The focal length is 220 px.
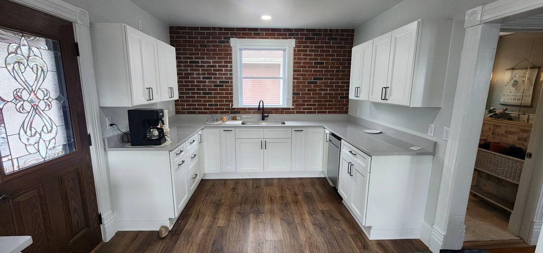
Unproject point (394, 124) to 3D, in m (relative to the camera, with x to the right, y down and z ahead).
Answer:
(1.49, -0.02, 2.62)

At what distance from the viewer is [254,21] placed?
127 inches

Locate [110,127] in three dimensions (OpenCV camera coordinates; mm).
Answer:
(-1622, 7, 2176)

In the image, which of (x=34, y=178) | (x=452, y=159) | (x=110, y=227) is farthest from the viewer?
(x=110, y=227)

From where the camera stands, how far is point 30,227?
1.47 meters

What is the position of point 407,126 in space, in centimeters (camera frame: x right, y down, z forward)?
(150, 0, 239)

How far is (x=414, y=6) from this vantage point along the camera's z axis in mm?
2279

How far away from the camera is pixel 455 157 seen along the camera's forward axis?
1.80 meters

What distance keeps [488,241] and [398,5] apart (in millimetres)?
2673

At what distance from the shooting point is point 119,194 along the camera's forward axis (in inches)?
86.8

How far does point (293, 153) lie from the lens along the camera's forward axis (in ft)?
11.5

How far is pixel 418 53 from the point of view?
1906 mm

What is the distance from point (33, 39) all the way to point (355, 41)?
384cm

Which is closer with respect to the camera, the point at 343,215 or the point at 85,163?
the point at 85,163

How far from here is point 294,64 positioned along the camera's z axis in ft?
12.3

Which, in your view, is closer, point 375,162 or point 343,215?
point 375,162

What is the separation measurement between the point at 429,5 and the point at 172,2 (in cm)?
275

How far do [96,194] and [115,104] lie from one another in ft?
2.89

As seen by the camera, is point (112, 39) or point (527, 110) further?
point (527, 110)

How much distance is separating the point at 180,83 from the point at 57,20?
2.07 meters

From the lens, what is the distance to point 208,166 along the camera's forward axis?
3.46 m

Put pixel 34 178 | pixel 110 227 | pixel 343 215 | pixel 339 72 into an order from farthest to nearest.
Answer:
pixel 339 72, pixel 343 215, pixel 110 227, pixel 34 178

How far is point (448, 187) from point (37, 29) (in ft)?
11.2
